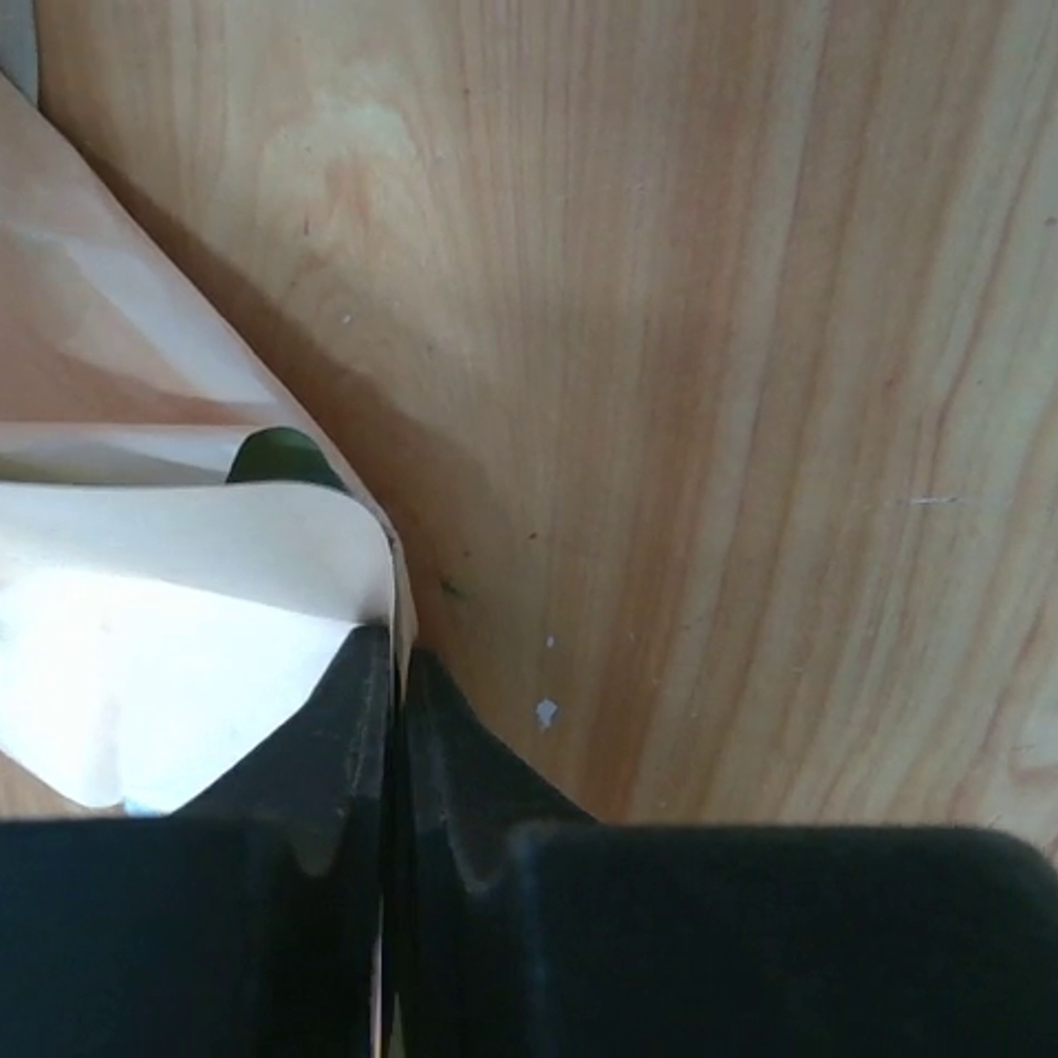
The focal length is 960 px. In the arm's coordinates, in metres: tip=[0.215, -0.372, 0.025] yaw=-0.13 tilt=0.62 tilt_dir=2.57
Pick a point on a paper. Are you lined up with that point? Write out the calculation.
Paper: pixel (117, 596)
Where the gripper would land if lowered vertically: (442, 617)
Gap right in the picture ≈ -0.052 m
Gap up in the picture ≈ -0.005 m (as if seen from straight overhead; perspective puts the point's pixel above the landing spot)
Picture right, in the arm's axes = (cos(yaw), sin(yaw)) = (cos(-0.13), sin(-0.13)) = (0.992, -0.130)
Picture up, in the arm's axes = (-sin(yaw), cos(yaw)) = (0.130, 0.992)
Move = gap right * picture right + gap up * picture up = -0.052 * (0.992, -0.130) + (-0.005) * (0.130, 0.992) = (-0.052, 0.002) m
Target = tip + move = (0.215, -0.372) + (-0.052, 0.002) = (0.163, -0.370) m
Distance to move = sqrt((-0.052)^2 + 0.002^2) = 0.052 m
Lined up (within 0.02 m)? 0.052 >= 0.02, so no
